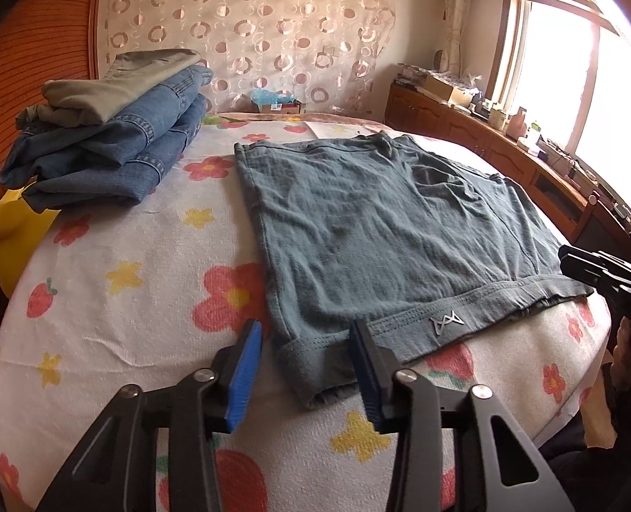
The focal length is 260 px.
### Judging from the image, how far is the small silver logo at (446, 320) from the cluttered wooden counter at (501, 137)? A rough figure will do. Answer in a sentence.
The distance is about 1.53 metres.

### Is distance camera to the point at (270, 353) smaller than 0.06 metres? Yes or no?
no

### How distant is the point at (459, 188) from the point at (382, 268)? A rough figure will do. Answer in a sentence.
I'd say 0.19 metres.

### For this image, determine the depth of the small silver logo at (446, 320). A rough figure will do. Answer in a sentence.
It's 0.14 metres away.

### Does the cluttered wooden counter at (501, 137) fall at a range of less than 2 metres from the camera? Yes or no?
yes

### Verify: the point at (459, 188) has smaller depth from the camera than the point at (386, 473). Yes or no?
no

